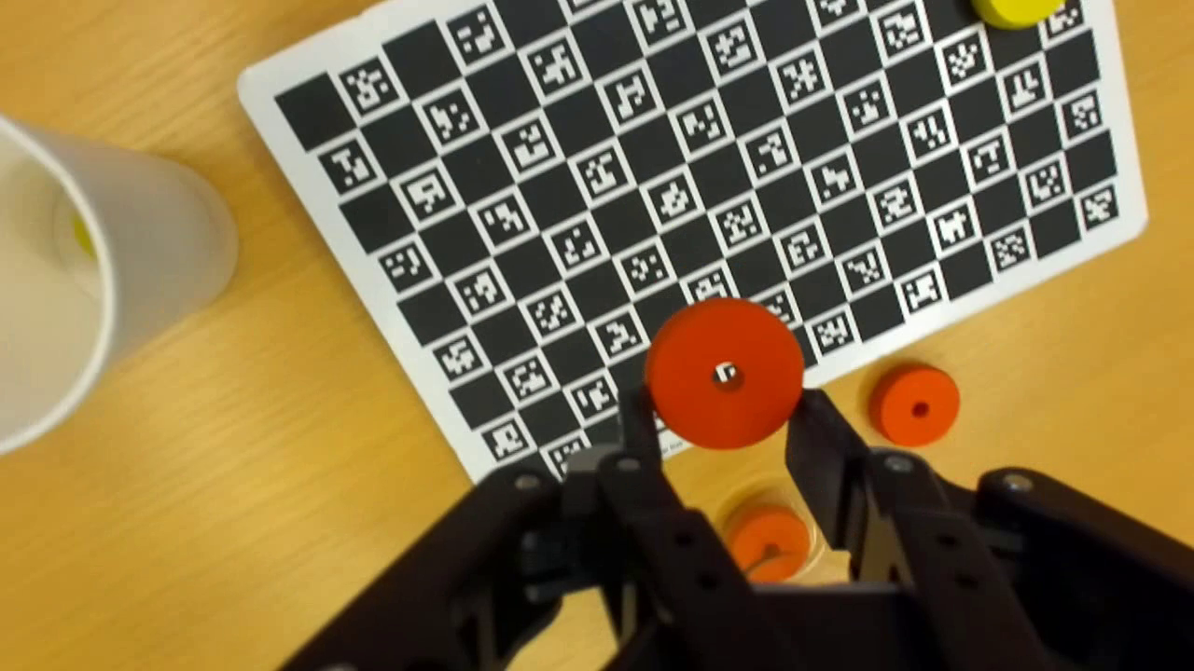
camera range to the round orange block	16 cm
true width of the round orange block	4 cm
